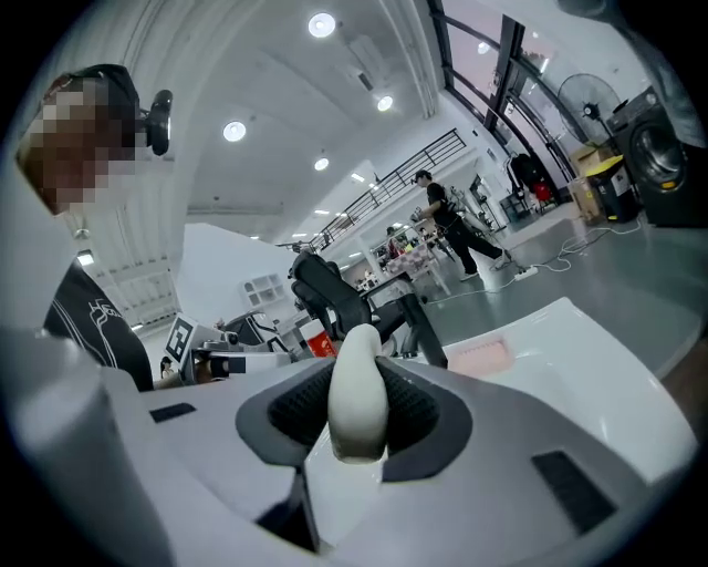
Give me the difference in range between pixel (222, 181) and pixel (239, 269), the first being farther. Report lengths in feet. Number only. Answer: 2
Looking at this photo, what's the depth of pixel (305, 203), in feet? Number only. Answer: 21
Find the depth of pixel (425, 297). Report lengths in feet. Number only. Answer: 3
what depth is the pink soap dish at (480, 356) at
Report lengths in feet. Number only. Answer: 1
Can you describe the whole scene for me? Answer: This is a fisheye view inside a large, bright room with a high white ceiling, round lights and a railed upper level. In front, a grey gripper with dark pads holds a smooth, pale object. Behind it are a black chair, a person in dark clothes walking, and a front-loading machine by the tall windows, with another person close by on the left.
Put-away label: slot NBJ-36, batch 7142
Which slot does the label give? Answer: NBJ-36
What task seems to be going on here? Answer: Gripping and moving a pale, smooth object
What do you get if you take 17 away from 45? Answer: Taking 17 away from 45 leaves 28.
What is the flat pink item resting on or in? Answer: A glossy white basin or tray
